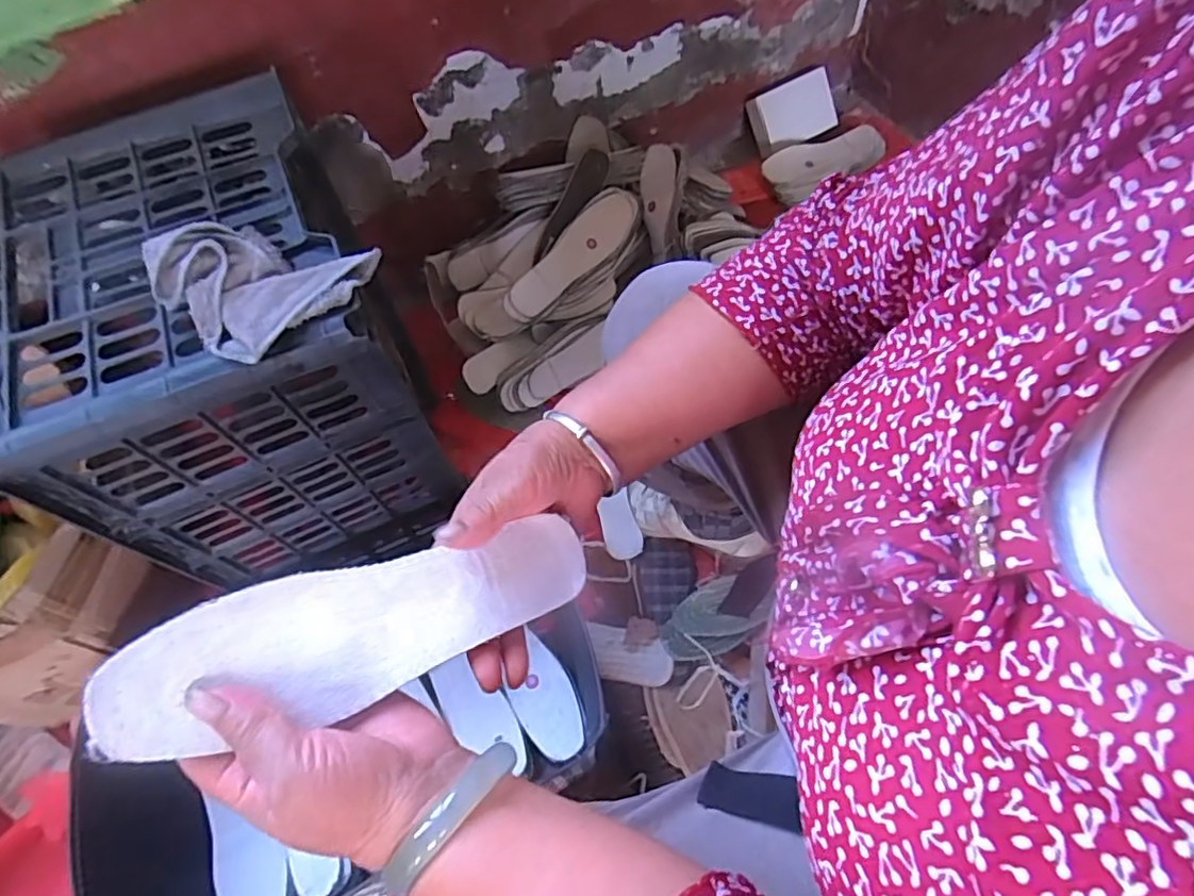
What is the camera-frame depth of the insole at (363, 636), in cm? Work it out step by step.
Edge pixels: (81, 708), (586, 579)
Physical size across the line of sight: about 25.6 cm
Apparent size = sqrt((586 - 81)^2 + (708 - 579)^2) = 521 px
Focal length: about 640 px
Depth = focal length * physical size / apparent size = 640 * 25.6 / 521 = 31.4 cm
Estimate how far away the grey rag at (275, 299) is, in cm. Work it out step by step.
Edge pixels: (143, 243), (369, 281)
Physical size across the line of sight: about 16.6 cm
Apparent size = sqrt((369 - 143)^2 + (281 - 243)^2) = 229 px
Depth = focal length * physical size / apparent size = 640 * 16.6 / 229 = 46.4 cm
